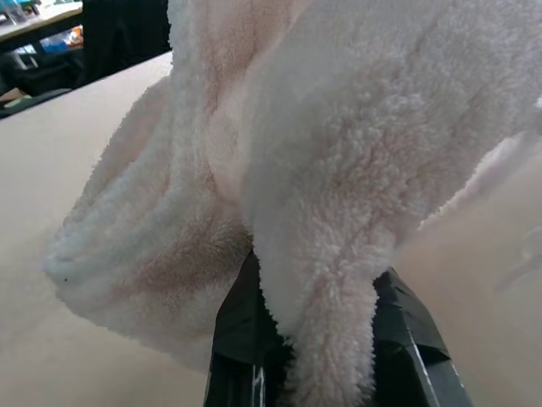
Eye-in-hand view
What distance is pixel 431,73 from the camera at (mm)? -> Approx. 55 mm
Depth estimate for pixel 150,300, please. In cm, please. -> Approx. 8.8 cm
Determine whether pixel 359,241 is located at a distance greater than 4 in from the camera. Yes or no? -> No
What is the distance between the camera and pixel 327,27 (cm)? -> Approx. 6.2 cm
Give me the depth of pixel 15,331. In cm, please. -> Approx. 17.7 cm
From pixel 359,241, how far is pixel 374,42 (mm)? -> Approx. 33 mm
